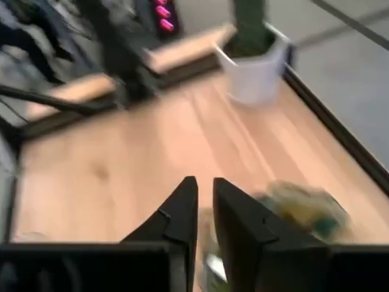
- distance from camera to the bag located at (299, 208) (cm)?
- Around 37.4 cm.
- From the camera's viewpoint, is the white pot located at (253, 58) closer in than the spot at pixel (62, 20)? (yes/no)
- Yes.
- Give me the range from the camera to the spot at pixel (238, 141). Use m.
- Around 0.584 m.
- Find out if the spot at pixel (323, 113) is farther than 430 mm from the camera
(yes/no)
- Yes.
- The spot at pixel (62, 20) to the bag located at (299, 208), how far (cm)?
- Around 187.7 cm.
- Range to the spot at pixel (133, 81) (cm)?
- Around 68.5 cm.
